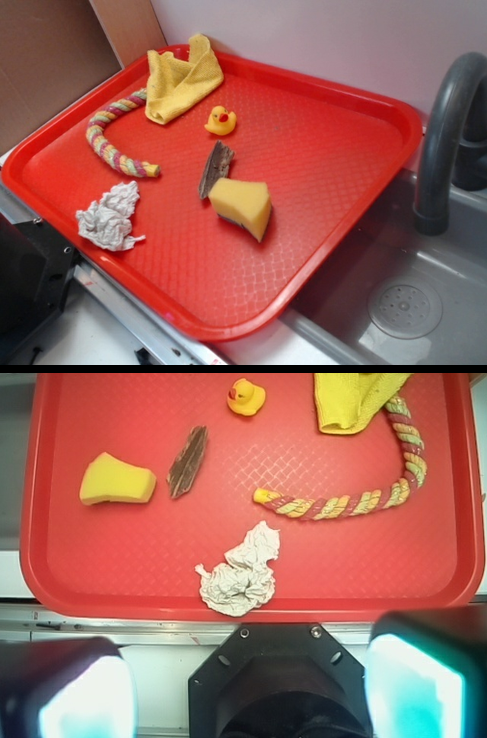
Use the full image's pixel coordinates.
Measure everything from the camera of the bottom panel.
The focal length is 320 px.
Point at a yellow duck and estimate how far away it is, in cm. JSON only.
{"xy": [246, 396], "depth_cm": 27.1}
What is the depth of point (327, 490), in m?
0.284
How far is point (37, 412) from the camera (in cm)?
27.4
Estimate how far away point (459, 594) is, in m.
0.270
